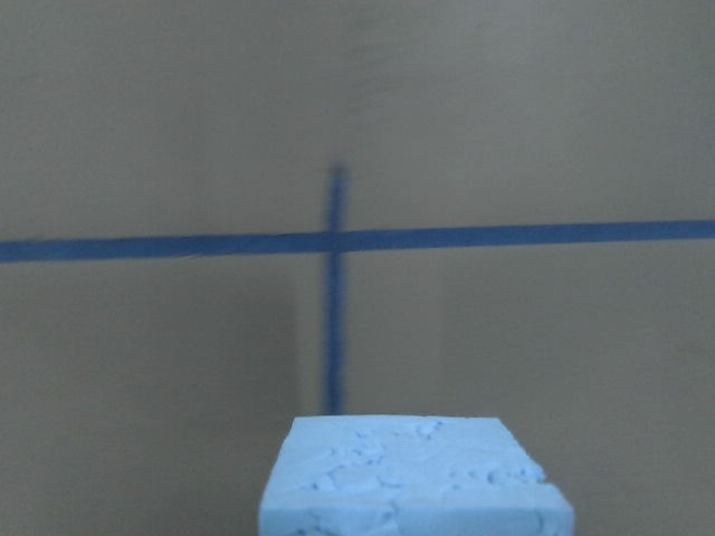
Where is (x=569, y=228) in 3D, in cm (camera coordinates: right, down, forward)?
(11.0, -2.2, 27.2)

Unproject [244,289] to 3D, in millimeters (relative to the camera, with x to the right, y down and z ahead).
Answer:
(-55, 9, 249)

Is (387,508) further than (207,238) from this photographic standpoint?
No

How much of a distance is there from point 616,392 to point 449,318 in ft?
0.315

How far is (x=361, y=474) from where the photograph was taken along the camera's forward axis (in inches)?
4.61

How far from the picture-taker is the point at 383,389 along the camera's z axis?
0.253 m

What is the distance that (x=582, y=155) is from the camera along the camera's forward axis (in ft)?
0.895

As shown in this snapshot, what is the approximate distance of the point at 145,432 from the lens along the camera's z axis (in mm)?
236

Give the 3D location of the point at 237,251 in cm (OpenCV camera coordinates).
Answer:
(-5.8, -0.9, 25.0)

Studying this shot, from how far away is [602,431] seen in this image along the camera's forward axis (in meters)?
0.266

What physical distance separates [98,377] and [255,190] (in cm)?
11.2

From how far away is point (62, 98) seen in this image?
24.3 cm

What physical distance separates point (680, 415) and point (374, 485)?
9.12 inches

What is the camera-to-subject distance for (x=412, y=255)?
0.855ft

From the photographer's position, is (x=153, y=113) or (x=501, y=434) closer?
(x=501, y=434)

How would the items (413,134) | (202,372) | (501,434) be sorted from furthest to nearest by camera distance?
(413,134) → (202,372) → (501,434)

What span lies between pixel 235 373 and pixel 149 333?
1.71 inches

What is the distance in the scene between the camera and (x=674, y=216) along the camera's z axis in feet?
0.909

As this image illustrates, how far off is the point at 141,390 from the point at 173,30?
0.172m

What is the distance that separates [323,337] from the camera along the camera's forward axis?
252 millimetres

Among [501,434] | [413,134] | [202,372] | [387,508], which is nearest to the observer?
[387,508]

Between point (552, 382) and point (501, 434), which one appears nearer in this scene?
point (501, 434)

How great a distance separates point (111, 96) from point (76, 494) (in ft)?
0.602
